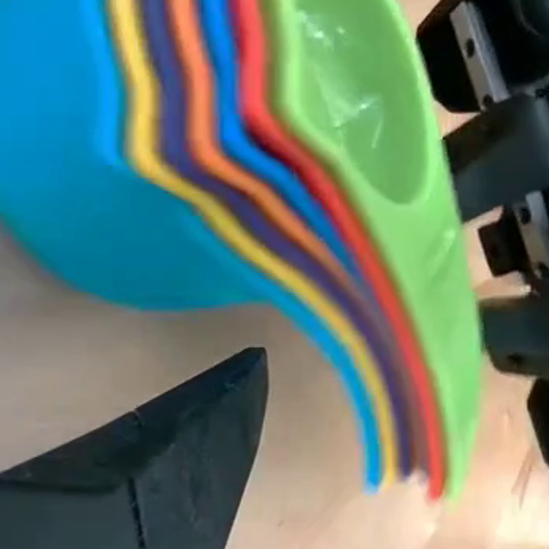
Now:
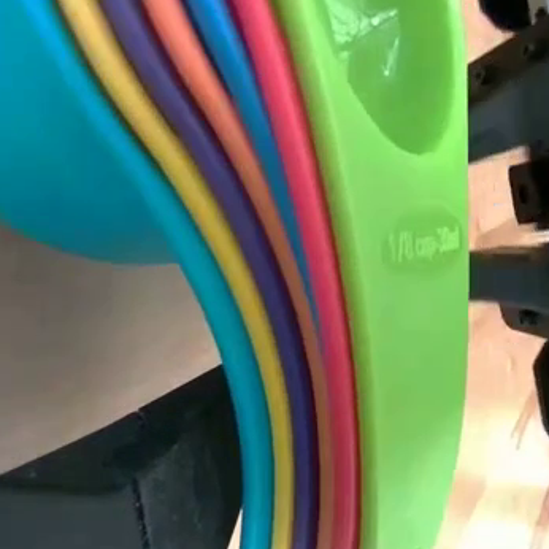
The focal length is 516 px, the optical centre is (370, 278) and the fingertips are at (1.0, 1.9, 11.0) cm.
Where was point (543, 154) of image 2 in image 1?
[507, 214]
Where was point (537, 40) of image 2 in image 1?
[487, 123]
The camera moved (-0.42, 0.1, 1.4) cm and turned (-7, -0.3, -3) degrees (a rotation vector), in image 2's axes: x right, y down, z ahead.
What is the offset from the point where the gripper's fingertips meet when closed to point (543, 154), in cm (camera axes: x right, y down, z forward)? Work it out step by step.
In image 1: (507, 214)
Lens distortion: small
Corrected for the turn = (507, 214) rotated by (7, 0.3, 3) degrees = (518, 156)
Parallax in x = 518 − 543 = -25 px
Pixels from centre = 518 − 370 = 148 px
Depth = (focal length × move right − pixels from centre × move ahead) / parallax = (516 × (-0.42) − 148 × 1.4) / (-25) = (-216.72 − 207.2) / (-25) = -423.92 / (-25) = 17.0 cm
Right of the camera = (x − centre x) × depth / focal length = (543 − 370) × 17.0 / 516 = 5.7 cm
Down from the camera = (y − centre y) × depth / focal length = (154 − 278) × 17.0 / 516 = -4.1 cm
From the fingertips = (right, down, depth) − fingertips = (5.7, -4.1, 17.0) − (1.0, 1.9, 11.0) = (4.7, -6.0, 6.0) cm
Is that point where the fingertips would close? no
